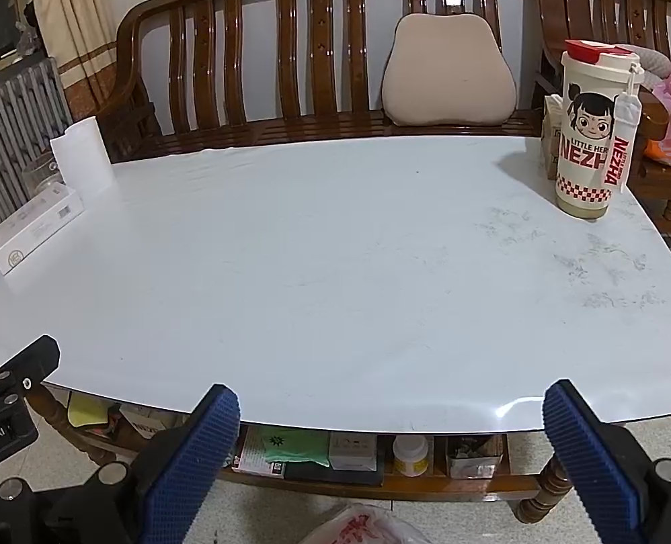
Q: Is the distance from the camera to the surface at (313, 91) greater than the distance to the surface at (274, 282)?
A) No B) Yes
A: B)
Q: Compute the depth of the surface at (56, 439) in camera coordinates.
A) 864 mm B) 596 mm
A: A)
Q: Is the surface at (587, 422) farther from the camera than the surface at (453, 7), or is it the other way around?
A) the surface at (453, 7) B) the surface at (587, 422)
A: A)
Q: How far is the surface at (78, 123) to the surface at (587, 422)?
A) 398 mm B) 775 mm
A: B)
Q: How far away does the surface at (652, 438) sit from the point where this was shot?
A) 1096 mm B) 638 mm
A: B)
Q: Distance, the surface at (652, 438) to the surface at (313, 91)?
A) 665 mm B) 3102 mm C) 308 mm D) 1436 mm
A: D)
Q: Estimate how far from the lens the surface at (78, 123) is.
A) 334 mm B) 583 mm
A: B)
